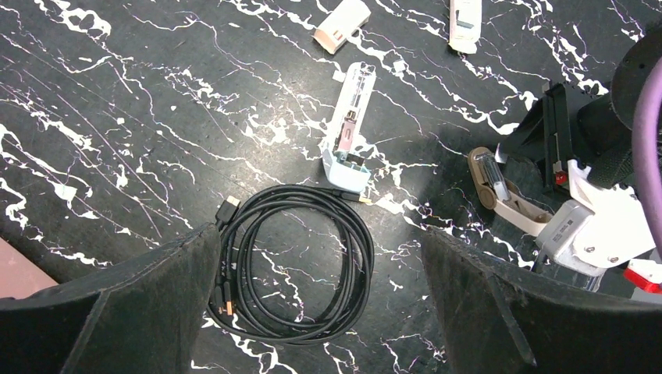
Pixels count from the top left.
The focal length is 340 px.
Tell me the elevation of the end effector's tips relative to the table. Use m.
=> About 0.189 m
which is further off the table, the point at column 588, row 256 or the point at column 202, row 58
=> The point at column 588, row 256
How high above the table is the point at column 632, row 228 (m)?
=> About 0.161 m
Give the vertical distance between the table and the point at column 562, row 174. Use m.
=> About 0.127 m
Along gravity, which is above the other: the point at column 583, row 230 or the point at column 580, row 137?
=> The point at column 583, row 230
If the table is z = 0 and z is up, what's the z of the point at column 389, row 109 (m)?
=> About 0.000 m
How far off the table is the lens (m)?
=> About 0.337 m
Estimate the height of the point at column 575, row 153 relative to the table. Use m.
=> About 0.133 m
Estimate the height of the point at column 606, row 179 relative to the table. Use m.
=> About 0.143 m
